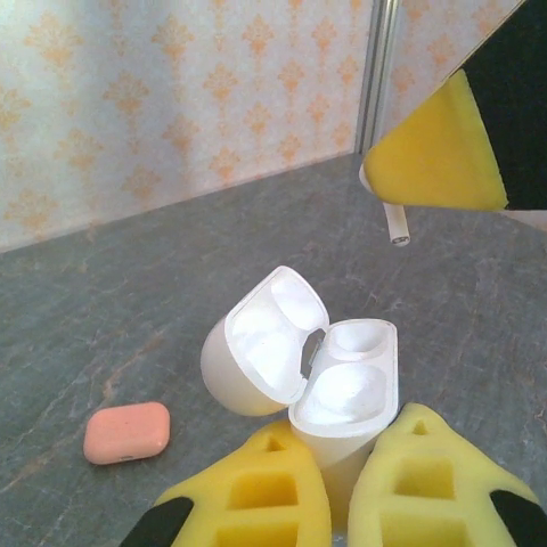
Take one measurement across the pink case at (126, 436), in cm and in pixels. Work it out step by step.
Real size ≈ 4.3 cm
Edge pixels: (122, 405), (130, 459)
Apparent size = √((130 - 122)² + (459 - 405)²) = 55 px
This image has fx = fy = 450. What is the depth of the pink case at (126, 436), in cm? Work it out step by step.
Depth = focal length × real size / apparent size = 450 × 4.3 / 55 = 35.2 cm
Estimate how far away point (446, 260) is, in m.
0.625
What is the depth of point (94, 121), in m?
0.556
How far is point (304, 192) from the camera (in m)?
0.756
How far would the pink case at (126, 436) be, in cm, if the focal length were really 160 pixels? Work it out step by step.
Depth = focal length × real size / apparent size = 160 × 4.3 / 55 = 12.5 cm
